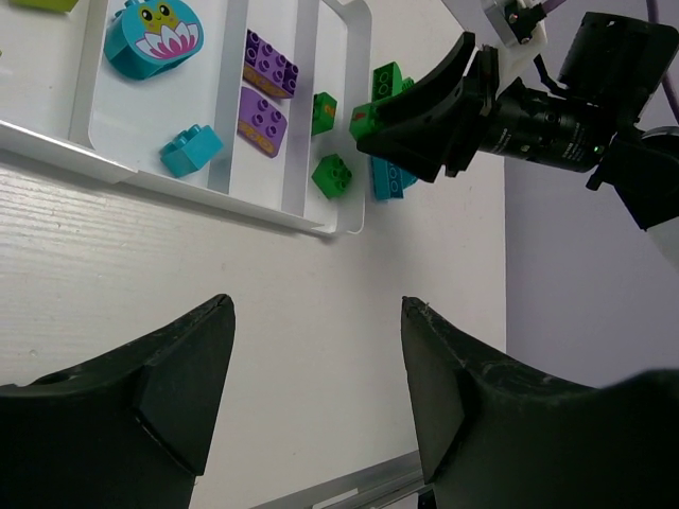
The tray seen at x=71, y=116, as compared with the small teal brick seen at x=196, y=145, is found further to the left in the image.
In this picture, the small teal brick seen at x=196, y=145 is positioned, with respect to the green lego seen at x=331, y=175, to the left.
The purple brick seen at x=262, y=124 is, relative to the gripper in this image, on the left.
